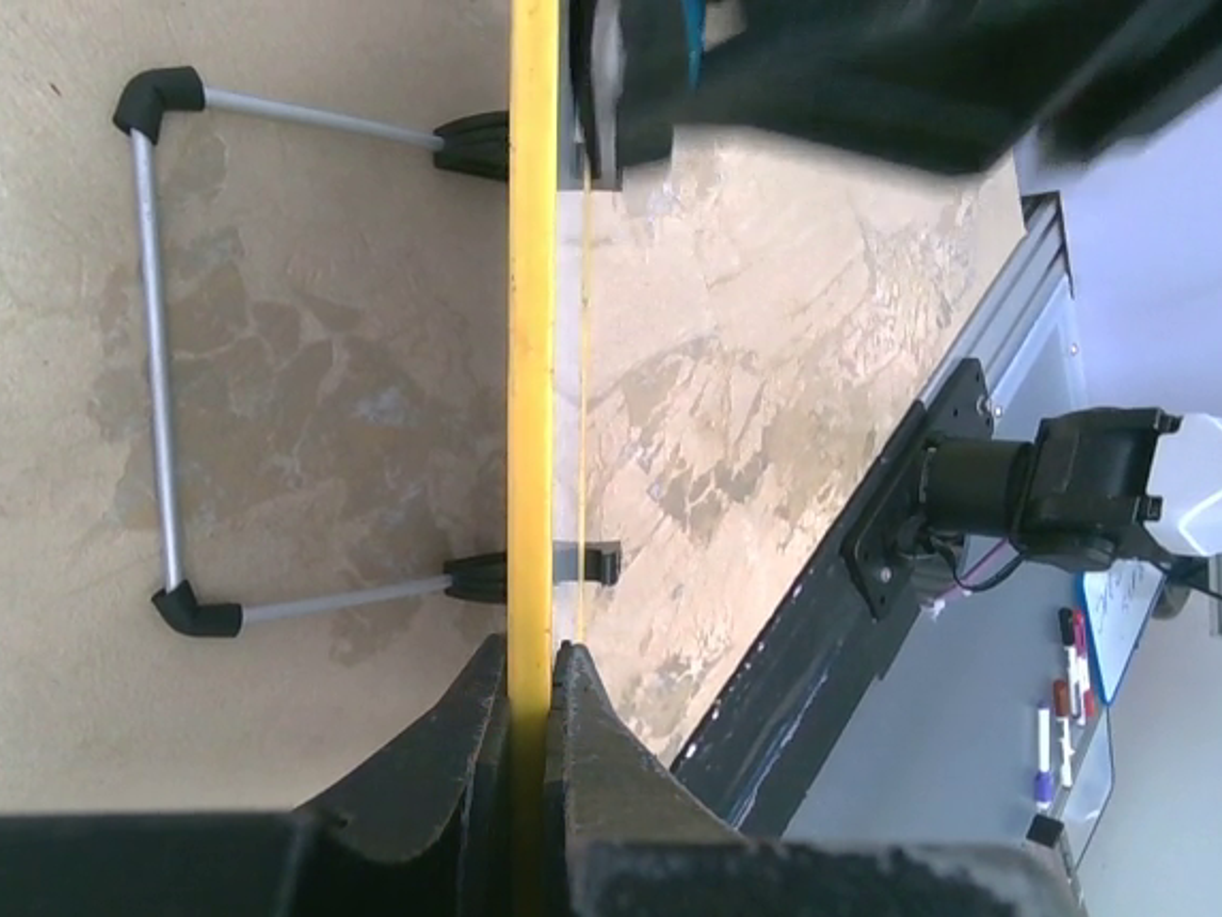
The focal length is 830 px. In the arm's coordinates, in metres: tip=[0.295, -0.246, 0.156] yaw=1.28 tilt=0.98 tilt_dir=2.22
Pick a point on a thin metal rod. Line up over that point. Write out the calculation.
Thin metal rod: pixel (224, 101)
Where the gripper would land: (241, 558)
Error right in the picture ≈ -0.003 m
Error up in the picture ≈ 0.133 m
Picture right, in the arm's axes = (cos(yaw), sin(yaw)) = (cos(1.28), sin(1.28)) = (0.287, 0.958)
Picture up, in the arm's axes = (-sin(yaw), cos(yaw)) = (-0.958, 0.287)
Move = error right * picture right + error up * picture up = -0.003 * (0.287, 0.958) + 0.133 * (-0.958, 0.287) = (-0.128, 0.035) m
New position = tip + move = (0.295, -0.246) + (-0.128, 0.035) = (0.167, -0.211) m
Distance to move = sqrt((-0.128)^2 + 0.035^2) = 0.133 m
Lined up to begin with (within 0.02 m)? 0.133 >= 0.02, so no
